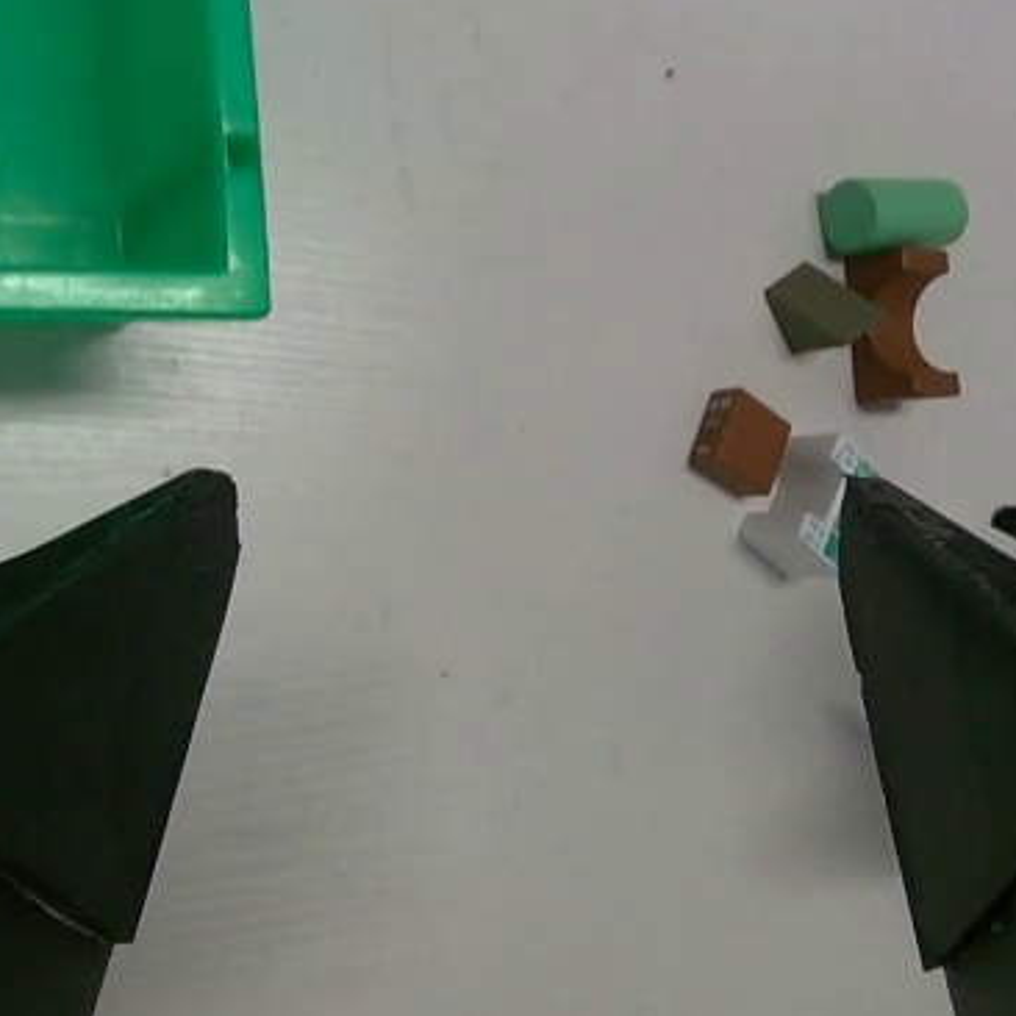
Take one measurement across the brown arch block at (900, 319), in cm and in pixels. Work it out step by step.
Actual span ≈ 5.8 cm
Edges: (894, 251), (908, 398)
Apparent span = √((908 - 894)² + (398 - 251)²) = 148 px
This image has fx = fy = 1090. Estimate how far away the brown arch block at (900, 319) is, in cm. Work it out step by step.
Distance = focal length × actual span / apparent span = 1090 × 5.8 / 148 = 42.7 cm
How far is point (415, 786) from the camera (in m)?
0.318
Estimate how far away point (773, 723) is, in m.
0.400
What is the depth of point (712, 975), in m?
0.372
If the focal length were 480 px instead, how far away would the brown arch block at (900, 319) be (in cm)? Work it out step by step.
Distance = focal length × actual span / apparent span = 480 × 5.8 / 148 = 18.8 cm
